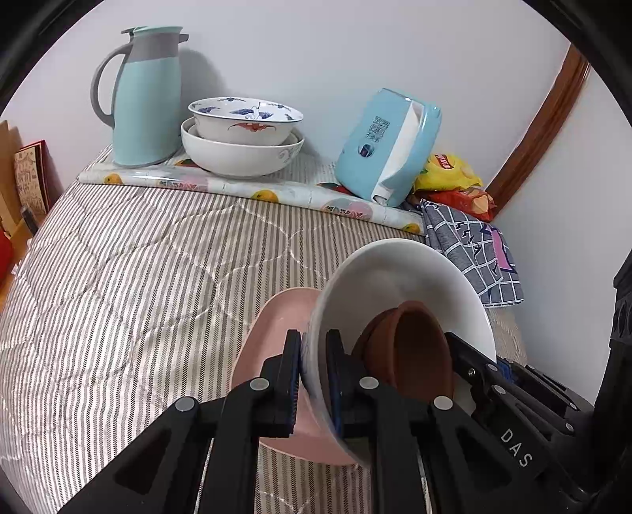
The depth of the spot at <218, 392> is 18 centimeters.
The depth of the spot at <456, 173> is 42 centimeters.
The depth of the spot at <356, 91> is 36 centimeters.
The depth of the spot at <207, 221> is 28 centimeters.
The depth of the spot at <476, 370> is 10 centimeters.
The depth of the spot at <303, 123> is 42 centimeters.
